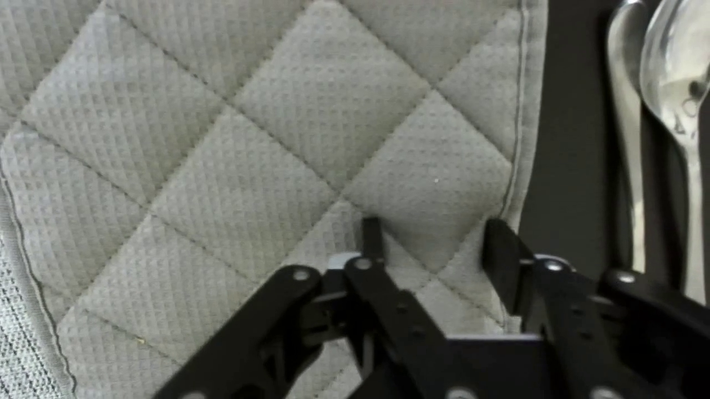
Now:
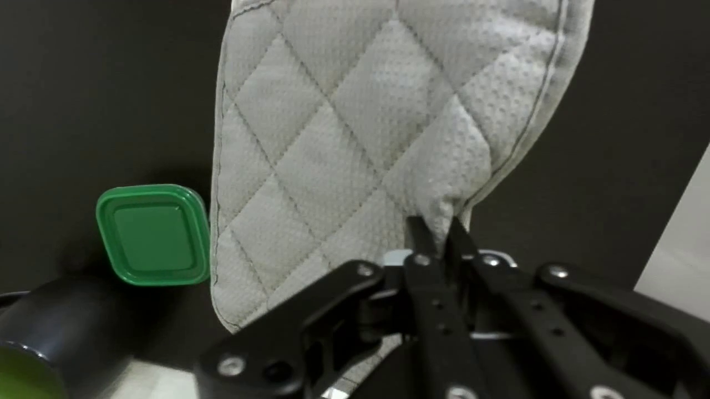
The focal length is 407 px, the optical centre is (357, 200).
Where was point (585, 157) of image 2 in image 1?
out of view
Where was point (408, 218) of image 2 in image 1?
moved
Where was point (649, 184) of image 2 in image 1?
out of view
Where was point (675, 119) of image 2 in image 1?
out of view
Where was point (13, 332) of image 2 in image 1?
out of view
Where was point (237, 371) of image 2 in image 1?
on the gripper
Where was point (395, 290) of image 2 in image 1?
on the gripper
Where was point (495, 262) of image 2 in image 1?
on the gripper
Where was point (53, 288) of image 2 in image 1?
out of view
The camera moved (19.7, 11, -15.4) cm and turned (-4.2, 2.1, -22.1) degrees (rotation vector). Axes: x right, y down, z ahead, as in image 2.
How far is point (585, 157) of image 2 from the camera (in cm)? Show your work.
In image 1: out of view, so can't triangulate
Depth by eye: about 32.9 cm
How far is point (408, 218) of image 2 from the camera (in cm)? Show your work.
In image 1: it moved, so can't triangulate
Depth by eye: about 16.4 cm
